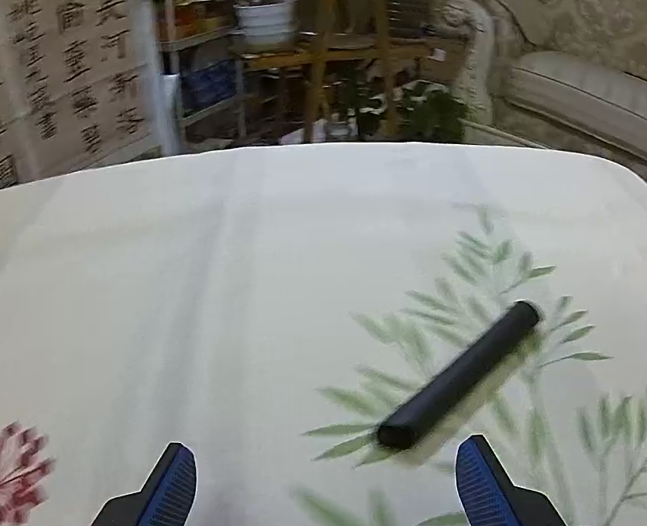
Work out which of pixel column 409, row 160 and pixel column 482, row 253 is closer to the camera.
pixel column 482, row 253
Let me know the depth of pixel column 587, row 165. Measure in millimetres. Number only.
322
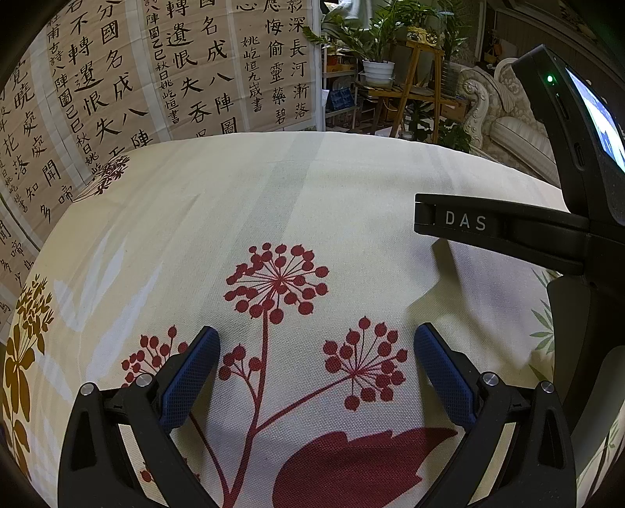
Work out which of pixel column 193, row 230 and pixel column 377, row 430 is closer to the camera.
pixel column 377, row 430
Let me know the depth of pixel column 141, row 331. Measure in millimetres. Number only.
110
